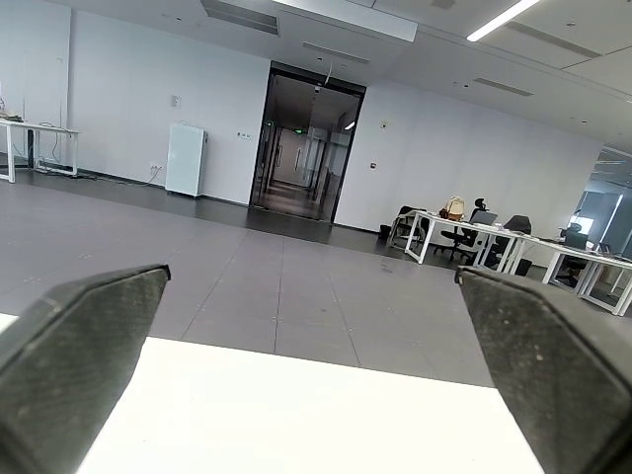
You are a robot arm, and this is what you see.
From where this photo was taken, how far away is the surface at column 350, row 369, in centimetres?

40.3

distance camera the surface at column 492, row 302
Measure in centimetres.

7.8

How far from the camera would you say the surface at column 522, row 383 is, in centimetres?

6.6

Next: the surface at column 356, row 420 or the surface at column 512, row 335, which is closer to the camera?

surface at column 512, row 335

